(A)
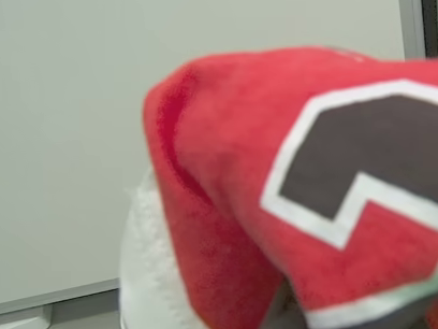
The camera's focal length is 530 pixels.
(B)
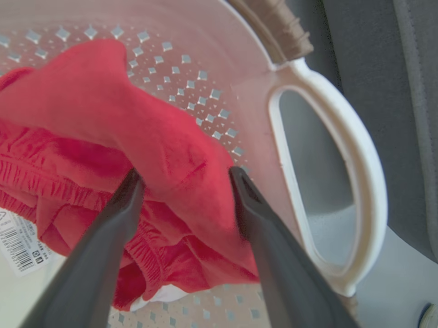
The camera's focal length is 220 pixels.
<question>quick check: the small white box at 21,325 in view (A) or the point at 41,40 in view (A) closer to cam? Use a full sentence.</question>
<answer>Looking at the small white box at 21,325 in view (A) and the point at 41,40 in view (A), the camera sits closer to the point at 41,40 in view (A).</answer>
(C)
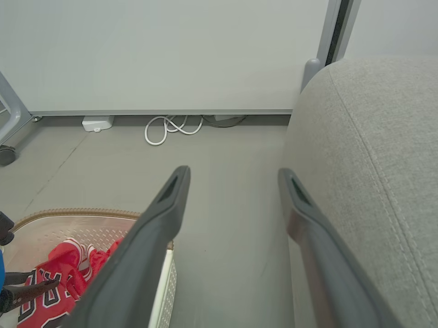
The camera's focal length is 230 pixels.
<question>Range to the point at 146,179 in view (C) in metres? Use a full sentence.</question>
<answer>From where the picture was taken, the point at 146,179 in view (C) is about 0.631 meters away.</answer>
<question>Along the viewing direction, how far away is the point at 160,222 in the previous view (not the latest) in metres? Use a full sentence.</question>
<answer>The estimated depth of the point at 160,222 in the previous view (not the latest) from the camera is 0.114 meters.</answer>
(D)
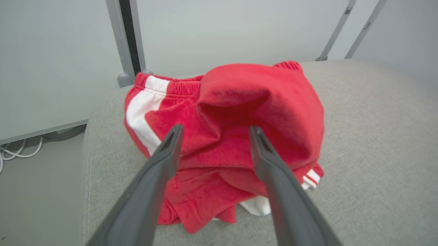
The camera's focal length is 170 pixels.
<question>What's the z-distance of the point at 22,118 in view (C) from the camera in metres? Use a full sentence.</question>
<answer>The photo places the point at 22,118 in view (C) at a depth of 0.759 meters.</answer>
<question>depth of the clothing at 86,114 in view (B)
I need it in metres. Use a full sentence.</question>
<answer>The depth of the clothing at 86,114 in view (B) is 0.089 meters.</answer>
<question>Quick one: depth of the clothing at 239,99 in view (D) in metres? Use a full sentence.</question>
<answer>The clothing at 239,99 in view (D) has a depth from the camera of 0.097 meters.</answer>
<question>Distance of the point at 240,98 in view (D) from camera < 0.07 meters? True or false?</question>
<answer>False</answer>
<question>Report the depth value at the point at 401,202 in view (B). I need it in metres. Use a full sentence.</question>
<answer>Along the camera's viewing axis, the point at 401,202 in view (B) is 0.249 meters out.</answer>
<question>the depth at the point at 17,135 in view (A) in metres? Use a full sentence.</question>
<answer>Measured from the camera, the point at 17,135 in view (A) is 0.798 meters away.</answer>
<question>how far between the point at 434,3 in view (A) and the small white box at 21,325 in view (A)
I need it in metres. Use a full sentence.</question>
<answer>The actual distance between the point at 434,3 in view (A) and the small white box at 21,325 in view (A) is close to 0.833 meters.</answer>
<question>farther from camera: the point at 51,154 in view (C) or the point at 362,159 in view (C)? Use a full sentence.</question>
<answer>Of the point at 51,154 in view (C) and the point at 362,159 in view (C), the one with the larger depth is the point at 51,154 in view (C).</answer>
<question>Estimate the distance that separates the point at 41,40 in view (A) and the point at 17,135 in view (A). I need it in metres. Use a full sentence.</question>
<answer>The 3D distance between the point at 41,40 in view (A) and the point at 17,135 in view (A) comes to 0.140 meters.</answer>
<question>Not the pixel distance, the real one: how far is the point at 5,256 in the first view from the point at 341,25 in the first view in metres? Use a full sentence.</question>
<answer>A straight line from the point at 5,256 in the first view to the point at 341,25 in the first view would be 0.618 meters long.</answer>
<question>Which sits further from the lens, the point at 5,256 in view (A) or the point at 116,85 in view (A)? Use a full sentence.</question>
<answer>Of the two, the point at 116,85 in view (A) and the point at 5,256 in view (A), the farther is the point at 5,256 in view (A).</answer>
